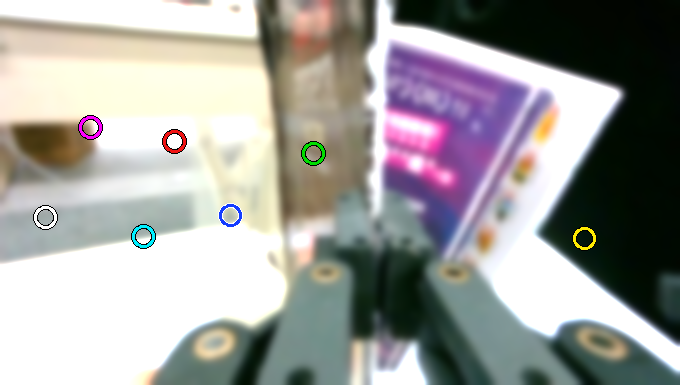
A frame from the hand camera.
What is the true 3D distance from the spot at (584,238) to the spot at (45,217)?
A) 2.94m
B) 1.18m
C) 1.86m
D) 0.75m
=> C) 1.86m
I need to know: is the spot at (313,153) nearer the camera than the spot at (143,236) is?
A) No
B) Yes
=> B) Yes
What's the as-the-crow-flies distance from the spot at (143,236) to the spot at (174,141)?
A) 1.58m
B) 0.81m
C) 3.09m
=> B) 0.81m
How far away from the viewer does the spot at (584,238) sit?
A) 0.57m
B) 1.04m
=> B) 1.04m
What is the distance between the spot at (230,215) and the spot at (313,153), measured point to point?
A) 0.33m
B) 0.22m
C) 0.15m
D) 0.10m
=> B) 0.22m
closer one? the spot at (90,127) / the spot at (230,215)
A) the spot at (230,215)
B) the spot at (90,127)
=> A) the spot at (230,215)
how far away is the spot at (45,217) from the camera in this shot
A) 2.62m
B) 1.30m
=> B) 1.30m
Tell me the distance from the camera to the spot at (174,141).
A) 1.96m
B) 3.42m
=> A) 1.96m
